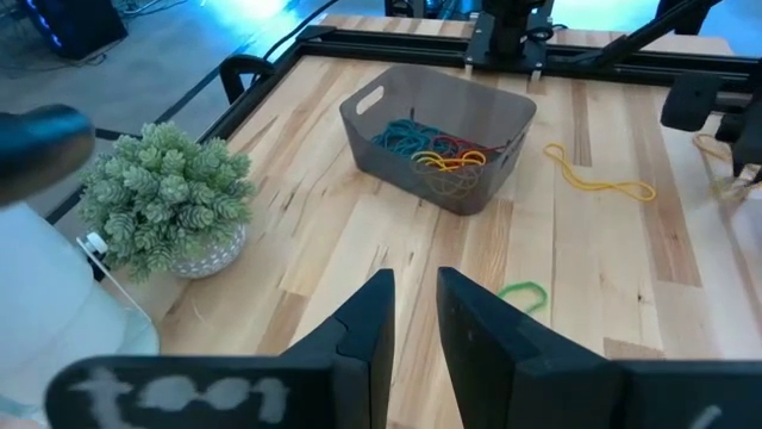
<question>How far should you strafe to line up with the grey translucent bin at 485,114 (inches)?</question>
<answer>Right by 4.5 in</answer>
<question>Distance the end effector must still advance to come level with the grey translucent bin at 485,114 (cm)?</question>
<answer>39.8 cm</answer>
